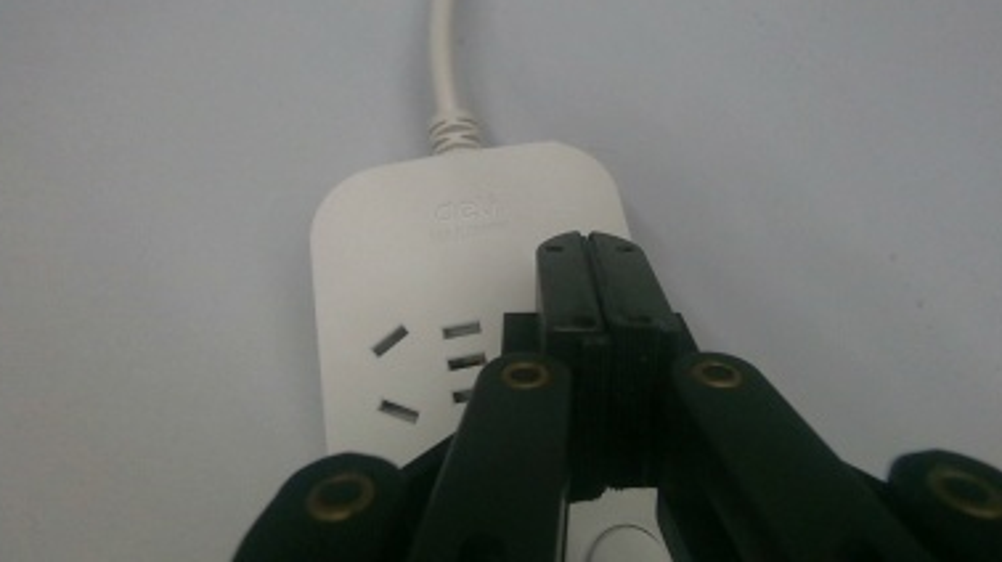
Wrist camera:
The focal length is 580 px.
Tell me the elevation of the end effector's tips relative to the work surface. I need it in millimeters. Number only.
44
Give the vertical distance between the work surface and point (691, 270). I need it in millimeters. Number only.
0
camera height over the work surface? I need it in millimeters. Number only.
152
